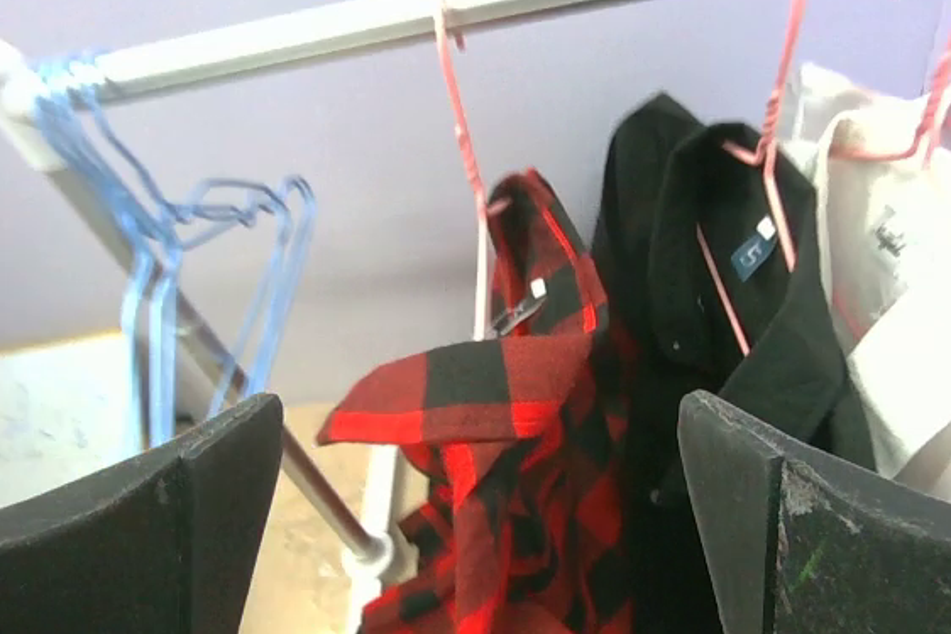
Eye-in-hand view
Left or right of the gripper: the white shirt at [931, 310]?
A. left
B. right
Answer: B
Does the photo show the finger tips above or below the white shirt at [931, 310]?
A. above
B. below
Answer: B
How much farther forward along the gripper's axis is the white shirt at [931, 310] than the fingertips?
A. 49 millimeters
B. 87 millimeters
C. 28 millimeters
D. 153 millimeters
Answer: B
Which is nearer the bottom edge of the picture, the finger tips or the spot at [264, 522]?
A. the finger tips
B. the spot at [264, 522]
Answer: B
